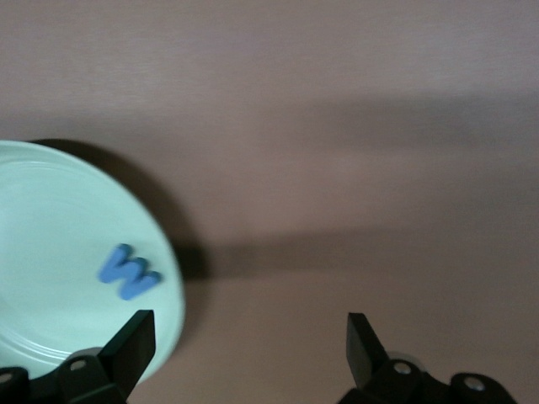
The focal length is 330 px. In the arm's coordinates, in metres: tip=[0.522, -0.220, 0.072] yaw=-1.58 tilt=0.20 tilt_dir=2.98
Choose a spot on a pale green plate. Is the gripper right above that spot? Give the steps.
Pale green plate: at (66, 214)
Going straight down, the gripper lands at: (261, 259)
Error right in the image ≈ -0.137 m
Error up in the image ≈ 0.039 m
Image right, in the arm's axes = (cos(yaw), sin(yaw)) = (cos(-1.58), sin(-1.58)) = (-0.009, -1.000)
Image up, in the arm's axes = (-sin(yaw), cos(yaw)) = (1.000, -0.009)
Move = error right × image right + error up × image up = -0.137 × (-0.009, -1.000) + 0.039 × (1.000, -0.009) = (0.040, 0.137) m
Target = tip + move = (0.522, -0.220) + (0.040, 0.137) = (0.562, -0.083) m
Length of the move = √(0.040² + 0.137²) = 0.143 m
Lined up (within 0.02 m)? 0.143 ≥ 0.02, so no
